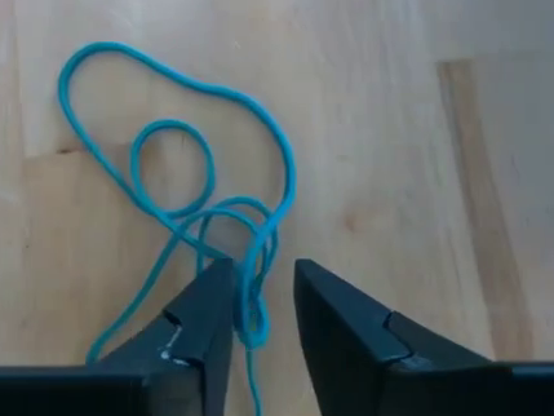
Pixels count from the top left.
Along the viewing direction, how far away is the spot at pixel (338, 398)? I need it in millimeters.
79mm.
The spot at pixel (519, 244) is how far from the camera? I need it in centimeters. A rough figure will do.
13cm.
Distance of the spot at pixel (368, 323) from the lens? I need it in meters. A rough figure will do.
0.07m.
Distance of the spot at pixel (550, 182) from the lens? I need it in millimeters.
135mm.
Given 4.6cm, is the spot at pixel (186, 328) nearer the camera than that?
Nope.
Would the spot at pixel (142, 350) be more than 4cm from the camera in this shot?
Yep.
